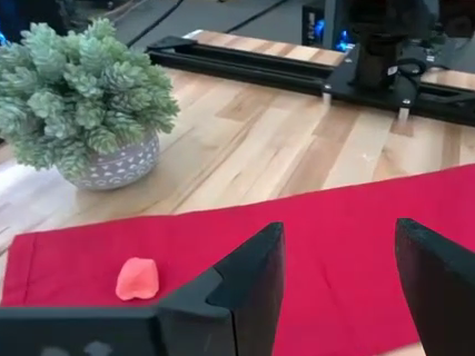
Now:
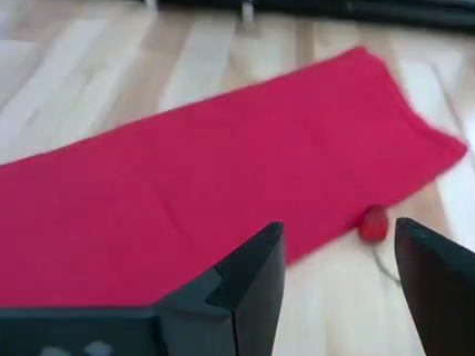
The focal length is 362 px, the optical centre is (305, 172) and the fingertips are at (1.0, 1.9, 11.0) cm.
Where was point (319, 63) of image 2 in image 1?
[465, 167]
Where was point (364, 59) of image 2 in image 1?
out of view
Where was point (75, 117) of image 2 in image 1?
[262, 183]
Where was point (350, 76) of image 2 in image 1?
out of view
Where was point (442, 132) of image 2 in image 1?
out of view
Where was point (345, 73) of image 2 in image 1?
out of view
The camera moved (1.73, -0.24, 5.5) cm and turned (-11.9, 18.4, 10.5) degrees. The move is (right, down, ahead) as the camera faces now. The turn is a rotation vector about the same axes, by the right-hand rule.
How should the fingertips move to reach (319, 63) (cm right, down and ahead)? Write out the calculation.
In image 1: (465, 167)
Lens distortion: small, but there's too little parallax to triangulate reliably
Depth by eye ~ 33.4 cm
Right of the camera = (x - centre x) * depth / focal length = (319 - 305) * 33.4 / 362 = 1.3 cm
Down from the camera = (y - centre y) * depth / focal length = (63 - 172) * 33.4 / 362 = -10.1 cm
From the fingertips = (right, down, depth) - fingertips = (1.3, -10.1, 33.4) - (1.0, 1.9, 11.0) = (0.3, -12.0, 22.4) cm
Between the fingers? no
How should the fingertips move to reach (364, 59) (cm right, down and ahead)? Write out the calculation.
In image 1: out of view, so can't triangulate
Depth by eye ~ 33.6 cm
Right of the camera = (x - centre x) * depth / focal length = (364 - 305) * 33.6 / 362 = 5.5 cm
Down from the camera = (y - centre y) * depth / focal length = (59 - 172) * 33.6 / 362 = -10.5 cm
From the fingertips = (right, down, depth) - fingertips = (5.5, -10.5, 33.6) - (1.0, 1.9, 11.0) = (4.5, -12.4, 22.6) cm
Between the fingers? no
